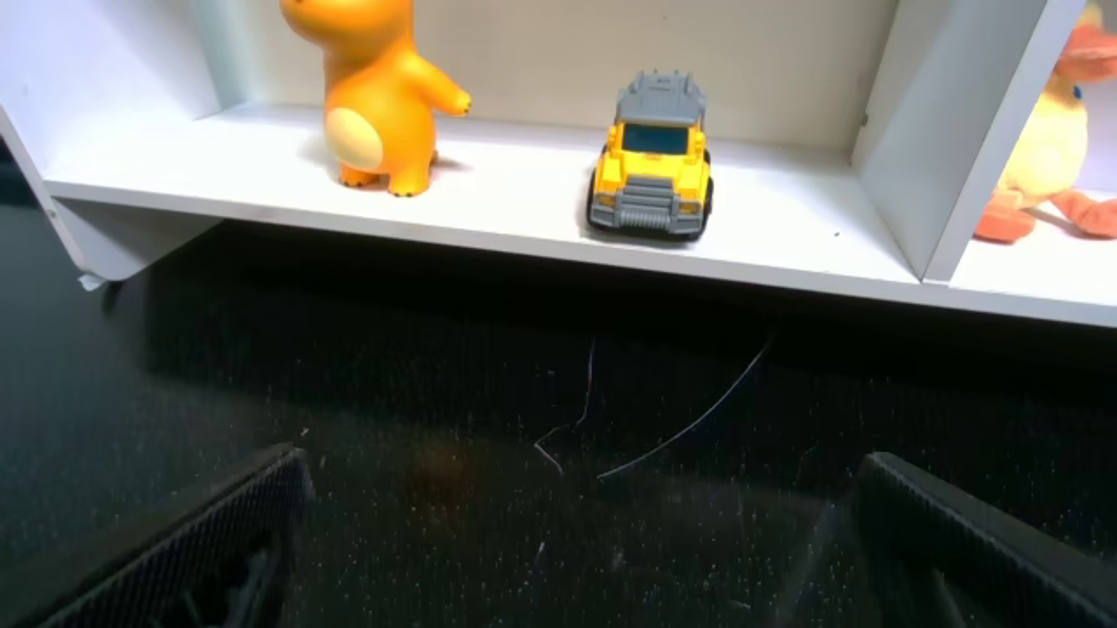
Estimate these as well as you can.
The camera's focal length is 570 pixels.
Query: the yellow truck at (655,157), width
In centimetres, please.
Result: It measures about 5.2 cm.
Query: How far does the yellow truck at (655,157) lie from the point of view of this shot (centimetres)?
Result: It's about 26.8 cm away.
